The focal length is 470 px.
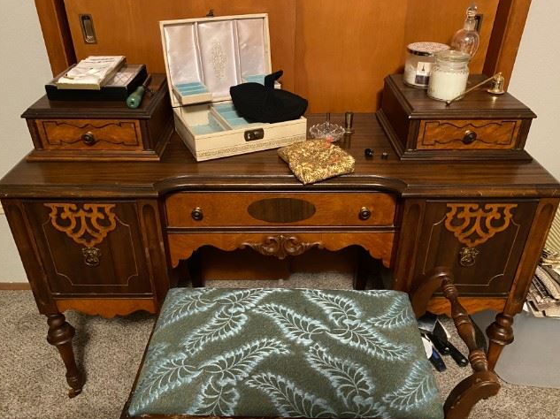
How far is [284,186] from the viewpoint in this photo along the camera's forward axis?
1.16m

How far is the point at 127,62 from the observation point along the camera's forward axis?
1486 millimetres

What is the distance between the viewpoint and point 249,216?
122 cm

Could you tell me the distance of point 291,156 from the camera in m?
1.19

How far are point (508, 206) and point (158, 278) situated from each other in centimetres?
93

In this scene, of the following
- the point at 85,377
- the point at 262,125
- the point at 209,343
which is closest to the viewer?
the point at 209,343

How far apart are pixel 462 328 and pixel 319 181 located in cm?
46

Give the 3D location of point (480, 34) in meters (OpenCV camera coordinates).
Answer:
(0.62, -0.54, 1.45)

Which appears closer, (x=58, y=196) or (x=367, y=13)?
(x=58, y=196)

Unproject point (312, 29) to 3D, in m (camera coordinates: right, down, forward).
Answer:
(0.10, -0.55, 1.44)

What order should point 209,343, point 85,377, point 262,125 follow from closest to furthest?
1. point 209,343
2. point 262,125
3. point 85,377

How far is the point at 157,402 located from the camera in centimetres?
94

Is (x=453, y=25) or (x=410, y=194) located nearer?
(x=410, y=194)

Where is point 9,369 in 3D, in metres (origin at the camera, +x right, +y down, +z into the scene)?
(-0.94, 0.55, 1.62)

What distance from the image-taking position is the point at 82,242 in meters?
1.22

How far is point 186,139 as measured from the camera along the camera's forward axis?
128 centimetres

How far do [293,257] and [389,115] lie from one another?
756mm

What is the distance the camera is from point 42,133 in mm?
1217

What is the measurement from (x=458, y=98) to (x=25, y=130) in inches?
55.0

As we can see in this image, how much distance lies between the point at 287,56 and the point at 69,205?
795 mm

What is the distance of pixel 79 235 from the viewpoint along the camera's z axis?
3.94 ft

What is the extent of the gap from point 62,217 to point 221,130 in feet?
1.55

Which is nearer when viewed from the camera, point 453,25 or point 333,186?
point 333,186
